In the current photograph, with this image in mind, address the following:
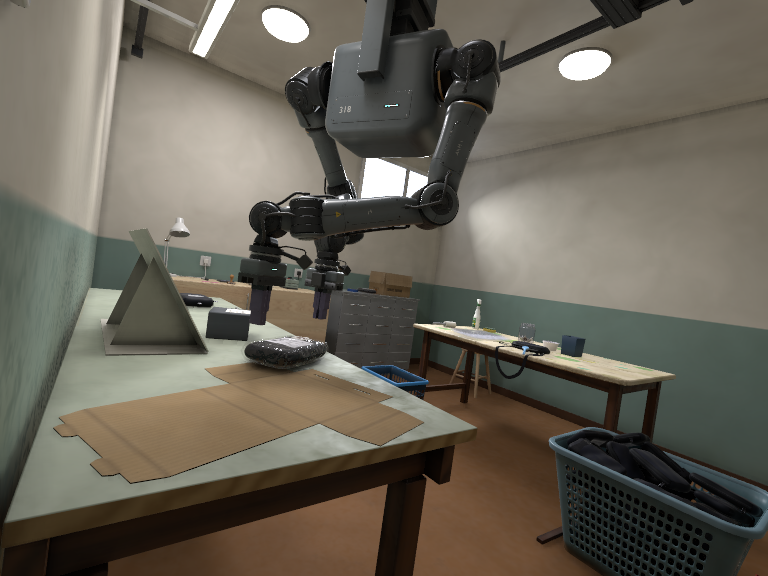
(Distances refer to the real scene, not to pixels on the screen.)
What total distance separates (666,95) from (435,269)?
111.01 inches

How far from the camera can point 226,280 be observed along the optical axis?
313.5cm

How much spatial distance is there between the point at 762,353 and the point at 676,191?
1270mm

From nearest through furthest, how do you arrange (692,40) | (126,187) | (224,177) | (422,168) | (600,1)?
(600,1) < (692,40) < (126,187) < (224,177) < (422,168)

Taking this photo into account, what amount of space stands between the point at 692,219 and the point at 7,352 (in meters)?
3.637

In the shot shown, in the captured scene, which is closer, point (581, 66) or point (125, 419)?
point (125, 419)

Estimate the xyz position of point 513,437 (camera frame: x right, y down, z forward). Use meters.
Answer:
(0.961, 1.109, 2.769)

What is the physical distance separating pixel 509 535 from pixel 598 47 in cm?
271.8

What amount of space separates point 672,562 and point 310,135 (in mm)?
1912

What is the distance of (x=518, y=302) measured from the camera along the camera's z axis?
386.5 cm

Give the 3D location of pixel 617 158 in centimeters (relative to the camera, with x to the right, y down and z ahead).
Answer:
(202.5, -112.3, 323.7)

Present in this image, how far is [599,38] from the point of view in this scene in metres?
2.186

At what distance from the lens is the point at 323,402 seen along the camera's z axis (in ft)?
2.134

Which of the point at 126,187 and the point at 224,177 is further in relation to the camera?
the point at 224,177

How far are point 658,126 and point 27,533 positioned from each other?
3986mm

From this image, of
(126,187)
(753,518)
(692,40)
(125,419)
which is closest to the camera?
(125,419)

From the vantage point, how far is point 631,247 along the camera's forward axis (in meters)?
3.084

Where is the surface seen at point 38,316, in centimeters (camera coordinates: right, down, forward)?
(-41.2, 3.4, 44.5)

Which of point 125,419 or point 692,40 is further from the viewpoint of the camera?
point 692,40

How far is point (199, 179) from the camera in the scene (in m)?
3.129

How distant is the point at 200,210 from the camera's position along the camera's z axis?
3.158 metres

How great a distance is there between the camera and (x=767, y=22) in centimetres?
190.7

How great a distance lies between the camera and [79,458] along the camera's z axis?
0.389 meters
